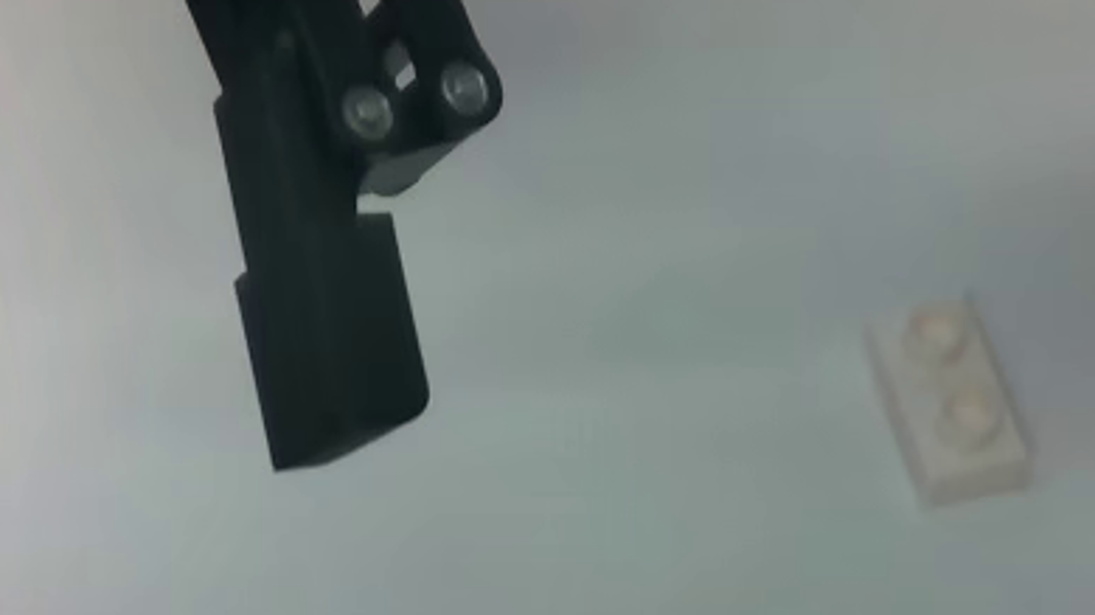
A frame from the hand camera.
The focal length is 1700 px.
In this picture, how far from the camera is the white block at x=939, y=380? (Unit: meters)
0.270 m
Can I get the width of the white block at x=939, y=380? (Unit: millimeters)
18 mm
